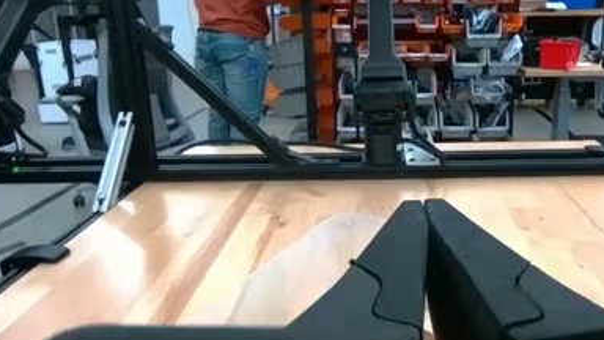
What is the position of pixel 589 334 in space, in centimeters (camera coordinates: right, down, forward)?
(2.3, 1.3, 3.8)

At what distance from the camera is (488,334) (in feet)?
0.20

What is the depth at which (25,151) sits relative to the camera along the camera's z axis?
2.806 feet

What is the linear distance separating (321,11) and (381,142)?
1.92 meters

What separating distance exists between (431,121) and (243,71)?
2.893ft

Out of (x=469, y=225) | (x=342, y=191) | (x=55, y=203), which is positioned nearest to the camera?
(x=469, y=225)

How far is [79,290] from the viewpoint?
1.686 ft

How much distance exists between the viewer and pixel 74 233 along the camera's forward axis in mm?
638

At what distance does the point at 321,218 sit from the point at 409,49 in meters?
1.73

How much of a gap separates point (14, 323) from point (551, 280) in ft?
1.64

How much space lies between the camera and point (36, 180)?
2.713 feet

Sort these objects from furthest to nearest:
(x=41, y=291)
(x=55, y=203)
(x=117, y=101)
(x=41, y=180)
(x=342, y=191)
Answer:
(x=55, y=203) > (x=41, y=180) > (x=117, y=101) > (x=342, y=191) > (x=41, y=291)

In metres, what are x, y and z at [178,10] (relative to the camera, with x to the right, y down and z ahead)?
(-1.173, -1.547, 5.000)

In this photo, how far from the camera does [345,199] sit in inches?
26.44

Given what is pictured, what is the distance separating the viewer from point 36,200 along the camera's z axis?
3.13 metres

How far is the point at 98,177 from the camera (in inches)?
31.79

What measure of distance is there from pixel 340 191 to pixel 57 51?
12.961 ft

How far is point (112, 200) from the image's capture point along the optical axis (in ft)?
2.33

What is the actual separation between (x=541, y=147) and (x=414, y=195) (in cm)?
28.6

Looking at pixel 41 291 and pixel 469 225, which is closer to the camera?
pixel 469 225

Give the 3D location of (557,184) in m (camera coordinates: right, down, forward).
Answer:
(0.350, 0.022, 0.658)

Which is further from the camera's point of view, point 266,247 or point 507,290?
point 266,247

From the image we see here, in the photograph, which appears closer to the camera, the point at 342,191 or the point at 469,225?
the point at 469,225
